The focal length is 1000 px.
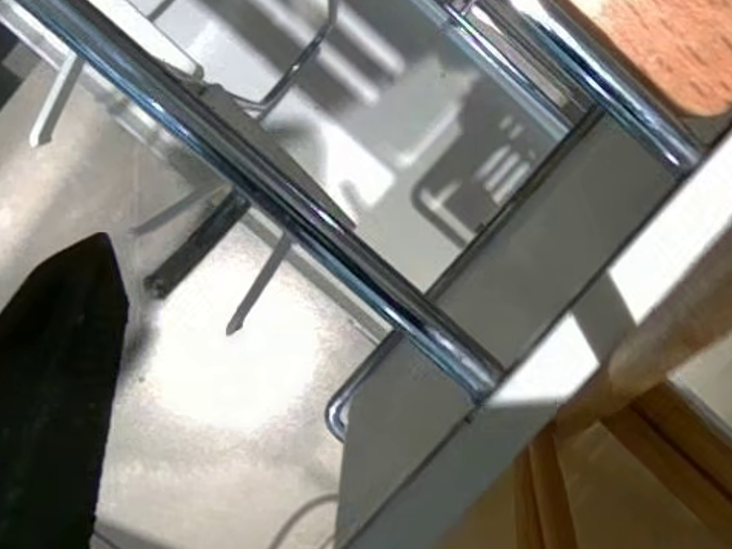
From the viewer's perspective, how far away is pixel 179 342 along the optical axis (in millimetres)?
752

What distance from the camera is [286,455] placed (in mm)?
767

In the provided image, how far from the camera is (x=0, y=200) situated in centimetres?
73.2

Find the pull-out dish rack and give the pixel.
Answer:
[119,62]

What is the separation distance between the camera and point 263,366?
756 millimetres
